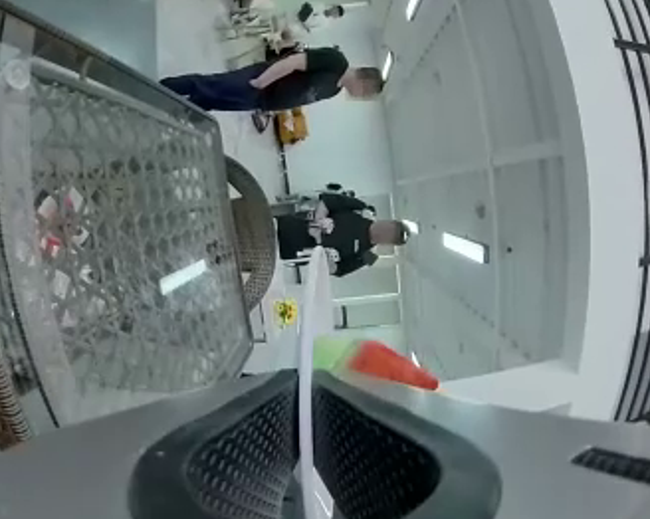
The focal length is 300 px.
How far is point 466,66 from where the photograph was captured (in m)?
2.75

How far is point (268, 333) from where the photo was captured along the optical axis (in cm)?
158.1

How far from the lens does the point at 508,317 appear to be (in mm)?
2944

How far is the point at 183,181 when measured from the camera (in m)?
0.52

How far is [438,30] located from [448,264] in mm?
3301

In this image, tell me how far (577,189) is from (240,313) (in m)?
1.88

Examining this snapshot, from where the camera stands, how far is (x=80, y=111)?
0.845 ft

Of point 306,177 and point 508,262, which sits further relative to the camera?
point 306,177

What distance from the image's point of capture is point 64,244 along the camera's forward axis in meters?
0.24

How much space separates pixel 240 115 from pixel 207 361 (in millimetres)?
3836

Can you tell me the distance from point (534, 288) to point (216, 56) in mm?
4199

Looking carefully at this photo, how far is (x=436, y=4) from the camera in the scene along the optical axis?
9.426 ft

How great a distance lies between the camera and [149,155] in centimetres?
40.9

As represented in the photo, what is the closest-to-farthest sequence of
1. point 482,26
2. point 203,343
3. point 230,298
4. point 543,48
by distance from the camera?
1. point 203,343
2. point 230,298
3. point 543,48
4. point 482,26

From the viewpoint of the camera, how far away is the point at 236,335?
0.71 m

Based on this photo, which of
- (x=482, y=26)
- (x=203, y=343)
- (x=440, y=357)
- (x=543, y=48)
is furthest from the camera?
(x=440, y=357)

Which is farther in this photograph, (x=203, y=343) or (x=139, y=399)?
(x=203, y=343)

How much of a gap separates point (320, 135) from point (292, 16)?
289.3cm

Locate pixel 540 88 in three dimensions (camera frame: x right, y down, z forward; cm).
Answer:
(164.2, -123.2, 178.0)

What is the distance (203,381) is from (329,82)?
5.693 feet

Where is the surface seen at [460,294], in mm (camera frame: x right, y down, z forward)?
(1965, 523, 4201)

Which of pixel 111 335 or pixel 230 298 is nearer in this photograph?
pixel 111 335

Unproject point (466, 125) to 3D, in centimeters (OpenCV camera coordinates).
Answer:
(169.2, -153.4, 315.4)
